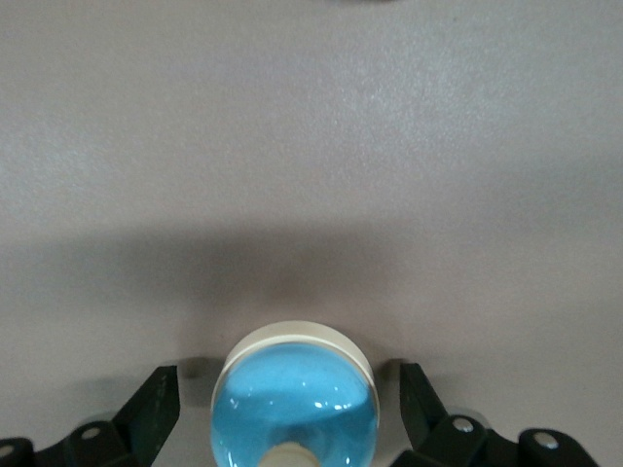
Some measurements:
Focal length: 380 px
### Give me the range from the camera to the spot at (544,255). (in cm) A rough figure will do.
roughly 14cm

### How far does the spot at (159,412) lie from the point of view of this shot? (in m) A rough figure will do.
roughly 0.13m

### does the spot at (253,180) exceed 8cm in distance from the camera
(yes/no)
yes

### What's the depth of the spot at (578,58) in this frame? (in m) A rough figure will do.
roughly 0.13m

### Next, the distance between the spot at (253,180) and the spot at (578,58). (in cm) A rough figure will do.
roughly 12cm

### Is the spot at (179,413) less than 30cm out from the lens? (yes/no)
yes

